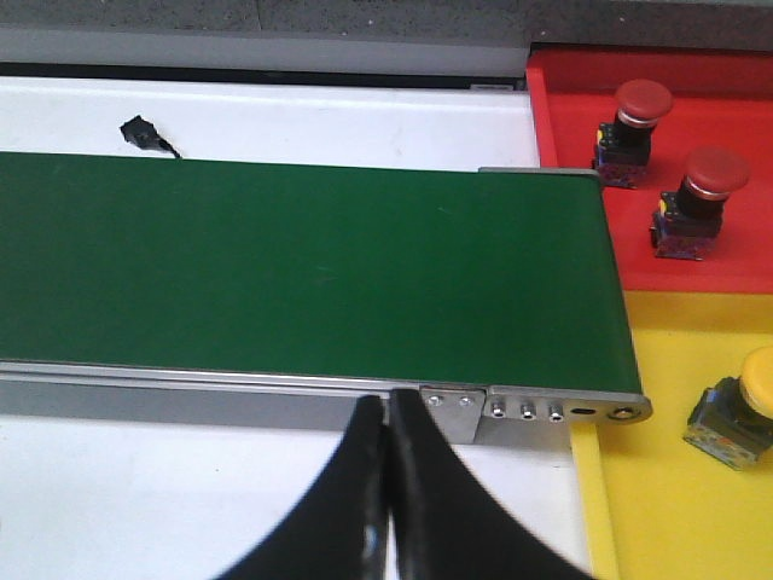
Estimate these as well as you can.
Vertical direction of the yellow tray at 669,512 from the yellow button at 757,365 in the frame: down
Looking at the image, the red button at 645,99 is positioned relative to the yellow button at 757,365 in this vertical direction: up.
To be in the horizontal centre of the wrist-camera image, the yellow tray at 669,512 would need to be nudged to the left.
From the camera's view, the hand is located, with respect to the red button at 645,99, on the left.
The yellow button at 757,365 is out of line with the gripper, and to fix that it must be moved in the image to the left.
